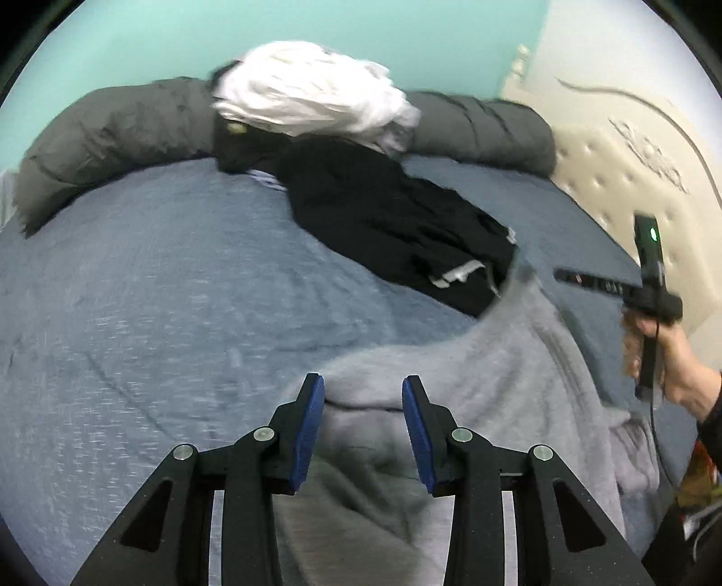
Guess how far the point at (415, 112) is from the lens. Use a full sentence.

The camera sees the point at (415, 112) at a depth of 53.5 centimeters.

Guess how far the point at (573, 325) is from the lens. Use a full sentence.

The camera sees the point at (573, 325) at a depth of 39.1 centimeters.

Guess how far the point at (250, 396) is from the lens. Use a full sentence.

The camera sees the point at (250, 396) at a depth of 23.1 centimeters.

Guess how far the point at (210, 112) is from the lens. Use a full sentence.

The camera sees the point at (210, 112) at a depth of 42.1 centimeters.

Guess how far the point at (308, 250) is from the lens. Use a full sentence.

The camera sees the point at (308, 250) at a depth of 36.6 centimeters.

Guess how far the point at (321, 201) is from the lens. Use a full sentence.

The camera sees the point at (321, 201) at a depth of 41.2 centimeters.

